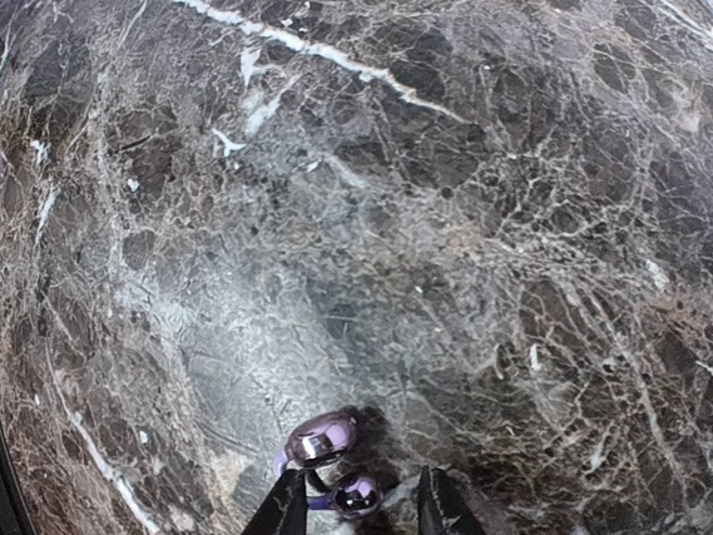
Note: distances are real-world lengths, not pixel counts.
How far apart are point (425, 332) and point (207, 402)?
0.07 metres

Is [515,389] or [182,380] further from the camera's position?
[182,380]

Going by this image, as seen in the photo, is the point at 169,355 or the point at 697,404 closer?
the point at 697,404

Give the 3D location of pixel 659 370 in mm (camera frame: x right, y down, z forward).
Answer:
(77, 26, 89)

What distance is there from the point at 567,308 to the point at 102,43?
0.856ft

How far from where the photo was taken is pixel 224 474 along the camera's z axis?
116 mm

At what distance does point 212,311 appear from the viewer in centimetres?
12.9

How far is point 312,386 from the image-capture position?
0.11 meters

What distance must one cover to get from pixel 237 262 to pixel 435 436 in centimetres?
7.7

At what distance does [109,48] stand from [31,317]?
14.8 cm

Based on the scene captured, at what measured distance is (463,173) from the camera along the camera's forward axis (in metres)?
0.12

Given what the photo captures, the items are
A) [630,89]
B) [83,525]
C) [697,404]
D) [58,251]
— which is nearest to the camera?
[697,404]

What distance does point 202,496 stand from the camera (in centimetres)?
11.6

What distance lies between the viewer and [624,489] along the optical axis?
84 mm

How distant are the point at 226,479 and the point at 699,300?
14.4cm

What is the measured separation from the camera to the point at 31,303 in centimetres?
16.0

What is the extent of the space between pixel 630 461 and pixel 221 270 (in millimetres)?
130

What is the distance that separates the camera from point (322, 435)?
9.6 cm

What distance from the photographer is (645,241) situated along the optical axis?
97 millimetres

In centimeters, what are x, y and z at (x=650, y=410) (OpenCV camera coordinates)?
(7.4, 3.6, 8.7)

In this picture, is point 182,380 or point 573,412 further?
point 182,380

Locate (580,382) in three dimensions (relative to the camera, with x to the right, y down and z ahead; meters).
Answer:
(0.056, 0.029, 0.095)

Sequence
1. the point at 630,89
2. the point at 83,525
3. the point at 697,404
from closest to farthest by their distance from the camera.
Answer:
the point at 697,404, the point at 630,89, the point at 83,525
